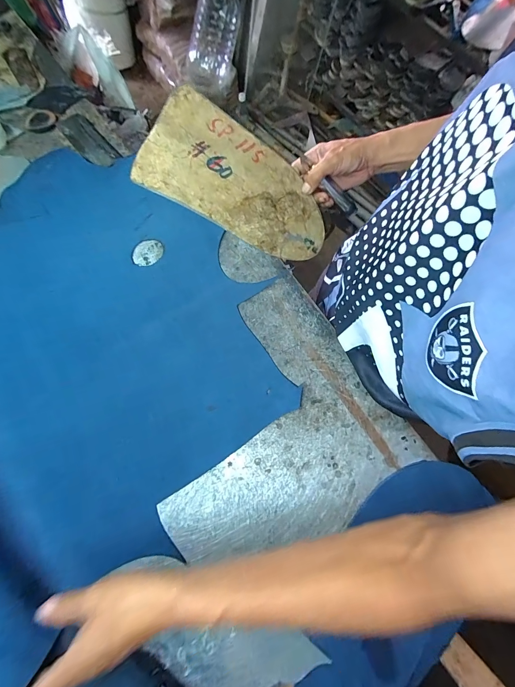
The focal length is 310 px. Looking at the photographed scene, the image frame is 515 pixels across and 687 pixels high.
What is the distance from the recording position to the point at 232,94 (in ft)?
4.736

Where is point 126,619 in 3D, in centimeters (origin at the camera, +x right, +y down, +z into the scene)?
(-11.1, 23.5, 28.8)

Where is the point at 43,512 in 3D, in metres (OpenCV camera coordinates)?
(-0.269, 0.211, 0.420)

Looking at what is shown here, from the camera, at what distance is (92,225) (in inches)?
20.71

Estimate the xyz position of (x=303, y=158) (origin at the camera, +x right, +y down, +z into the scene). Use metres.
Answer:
(0.071, -0.283, 0.443)

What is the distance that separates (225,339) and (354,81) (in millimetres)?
1533

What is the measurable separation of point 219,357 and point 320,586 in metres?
0.304

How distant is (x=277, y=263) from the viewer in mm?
504

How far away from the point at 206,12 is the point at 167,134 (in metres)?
1.403

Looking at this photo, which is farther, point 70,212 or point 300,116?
point 300,116

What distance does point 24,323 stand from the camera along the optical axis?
0.504 meters

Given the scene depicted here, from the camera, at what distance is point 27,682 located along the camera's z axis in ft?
1.055

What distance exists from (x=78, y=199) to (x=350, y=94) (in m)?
1.471

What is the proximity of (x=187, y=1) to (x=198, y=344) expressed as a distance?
1848 mm

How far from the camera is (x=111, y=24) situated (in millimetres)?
1481

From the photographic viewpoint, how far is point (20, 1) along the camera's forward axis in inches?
27.46

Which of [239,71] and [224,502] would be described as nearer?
[224,502]

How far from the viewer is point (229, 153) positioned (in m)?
0.417

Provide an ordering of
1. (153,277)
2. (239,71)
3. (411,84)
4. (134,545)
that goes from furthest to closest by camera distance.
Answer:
(239,71) > (411,84) > (153,277) > (134,545)

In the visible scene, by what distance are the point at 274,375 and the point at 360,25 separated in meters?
1.506

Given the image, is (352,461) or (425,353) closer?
(425,353)

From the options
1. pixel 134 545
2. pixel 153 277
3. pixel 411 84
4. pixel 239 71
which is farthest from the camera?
pixel 239 71

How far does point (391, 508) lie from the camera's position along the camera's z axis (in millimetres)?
419
